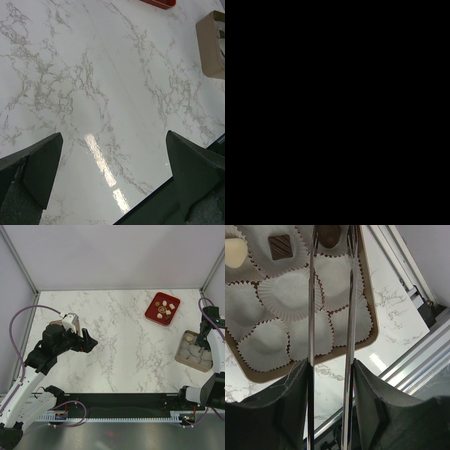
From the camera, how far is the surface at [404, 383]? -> 37.3 centimeters
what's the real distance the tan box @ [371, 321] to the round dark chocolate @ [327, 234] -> 12.7 centimeters
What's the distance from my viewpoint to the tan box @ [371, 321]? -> 26.6 centimeters
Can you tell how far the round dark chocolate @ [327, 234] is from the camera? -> 22.2 centimeters
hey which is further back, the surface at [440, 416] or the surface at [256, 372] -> The surface at [256, 372]
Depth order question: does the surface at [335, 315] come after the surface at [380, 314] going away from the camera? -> Nope
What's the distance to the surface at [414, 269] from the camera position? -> 32.9 centimeters
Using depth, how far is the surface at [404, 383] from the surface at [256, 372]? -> 28.2 centimeters
